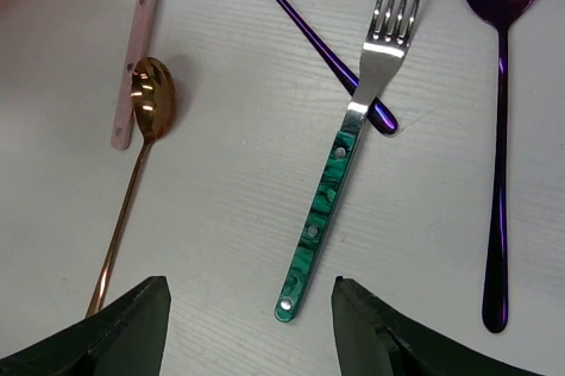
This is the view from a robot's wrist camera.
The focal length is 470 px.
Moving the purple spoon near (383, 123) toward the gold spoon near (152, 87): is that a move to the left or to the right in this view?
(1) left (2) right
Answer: 1
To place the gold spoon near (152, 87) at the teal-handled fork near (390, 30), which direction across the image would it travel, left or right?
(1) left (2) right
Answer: 2
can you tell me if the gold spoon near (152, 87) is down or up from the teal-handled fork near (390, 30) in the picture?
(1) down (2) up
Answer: 1
